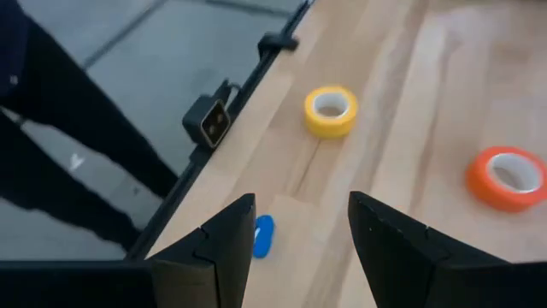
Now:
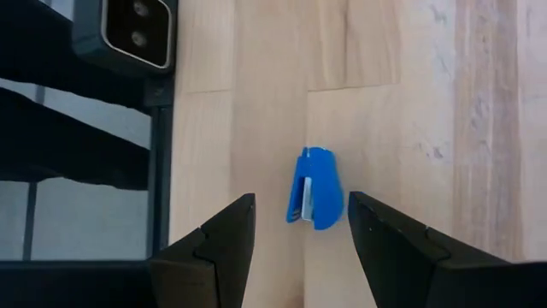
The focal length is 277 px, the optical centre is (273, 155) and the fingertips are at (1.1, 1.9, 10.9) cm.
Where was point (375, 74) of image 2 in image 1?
[309, 198]
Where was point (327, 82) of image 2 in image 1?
[287, 192]
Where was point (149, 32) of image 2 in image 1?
[217, 128]
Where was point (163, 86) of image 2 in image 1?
[205, 154]
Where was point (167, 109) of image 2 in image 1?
[199, 167]
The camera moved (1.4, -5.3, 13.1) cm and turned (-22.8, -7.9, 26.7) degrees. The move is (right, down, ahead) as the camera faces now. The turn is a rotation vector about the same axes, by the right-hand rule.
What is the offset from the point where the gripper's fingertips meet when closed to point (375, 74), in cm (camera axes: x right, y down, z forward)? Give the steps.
Match in image 1: (309, 198)
Lens distortion: small
Corrected for the turn = (309, 198) rotated by (22.8, 7.9, -26.7) degrees = (340, 58)
Shift in x = 340 - 375 = -35 px
Pixels from centre = 340 - 273 = 67 px
Depth = (focal length * move right - pixels from centre * move ahead) / shift = (277 * 1.4 - 67 * 13.1) / (-35) = (387.8 - 877.7) / (-35) = -489.9 / (-35) = 14.0 cm
Right of the camera = (x - centre x) * depth / focal length = (375 - 273) * 14.0 / 277 = 5.2 cm
Down from the camera = (y - centre y) * depth / focal length = (74 - 155) * 14.0 / 277 = -4.1 cm
Offset = (right, down, depth) - fingertips = (5.2, -4.1, 14.0) - (1.1, 1.9, 10.9) = (4.1, -6.0, 3.1) cm
Would closing now pinch that exact spot? no
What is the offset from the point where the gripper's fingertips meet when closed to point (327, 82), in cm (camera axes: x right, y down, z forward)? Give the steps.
Match in image 1: (287, 192)
Lens distortion: small, but the parallax is too slight for a reliable depth
Estimated depth ~ 14.8 cm
Right of the camera = (x - centre x) * depth / focal length = (327 - 273) * 14.8 / 277 = 2.9 cm
Down from the camera = (y - centre y) * depth / focal length = (82 - 155) * 14.8 / 277 = -3.9 cm
Offset = (right, down, depth) - fingertips = (2.9, -3.9, 14.8) - (1.1, 1.9, 10.9) = (1.8, -5.8, 3.9) cm
Would closing now pinch that exact spot? no
